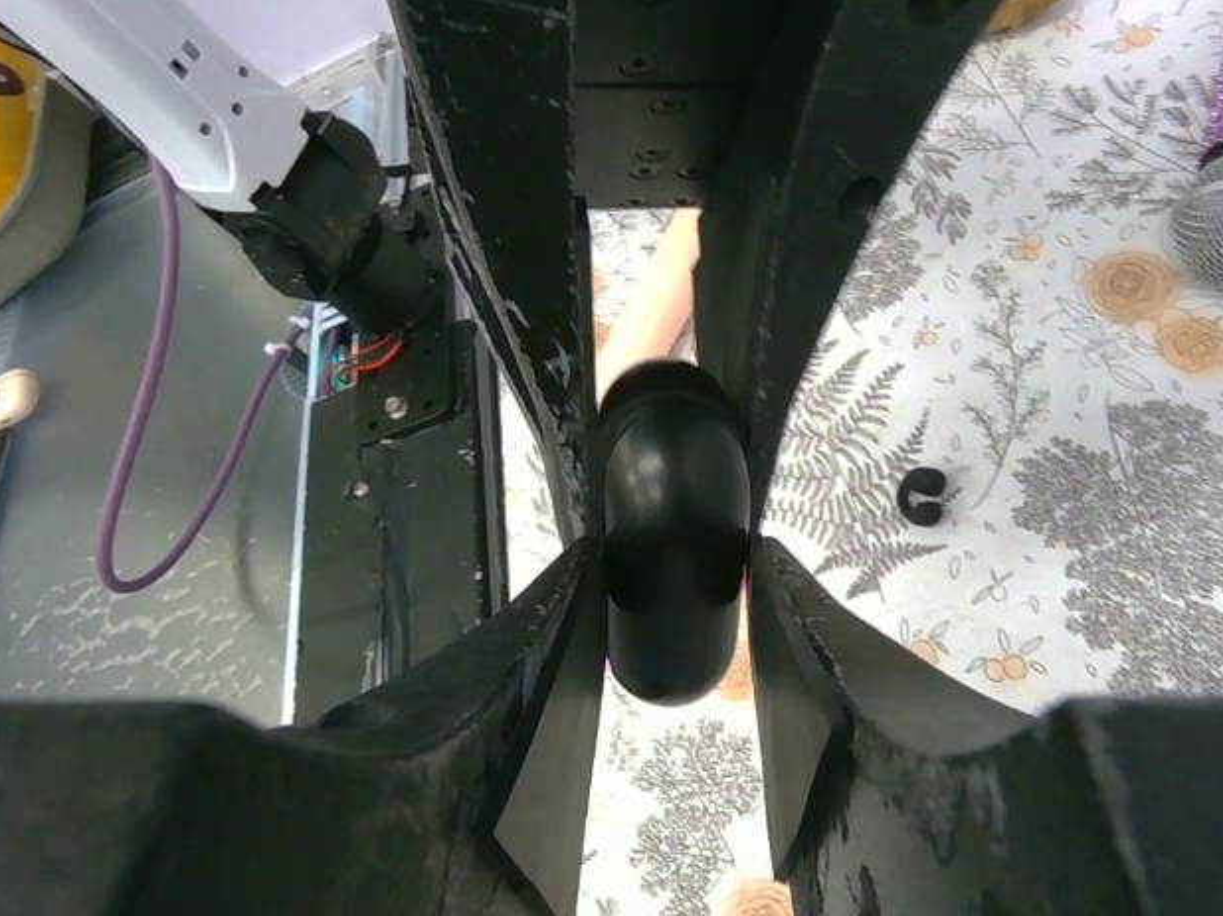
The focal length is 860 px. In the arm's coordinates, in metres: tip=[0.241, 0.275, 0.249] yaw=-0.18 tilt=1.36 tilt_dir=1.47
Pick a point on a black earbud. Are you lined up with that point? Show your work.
Black earbud: at (921, 489)
Spot straight below the gripper: (676, 556)
Gap right in the image ≈ 0.027 m
Gap up in the image ≈ 0.109 m
Image right, in the arm's axes = (cos(yaw), sin(yaw)) = (cos(-0.18), sin(-0.18)) = (0.984, -0.179)
Image up, in the arm's axes = (-sin(yaw), cos(yaw)) = (0.179, 0.984)
Move = gap right · image right + gap up · image up = 0.027 · (0.984, -0.179) + 0.109 · (0.179, 0.984) = (0.046, 0.102) m
Goal = tip + move = (0.241, 0.275) + (0.046, 0.102) = (0.287, 0.377) m
Distance to move = √(0.046² + 0.102²) = 0.112 m
Lined up (within 0.02 m)? 0.112 ≥ 0.02, so no
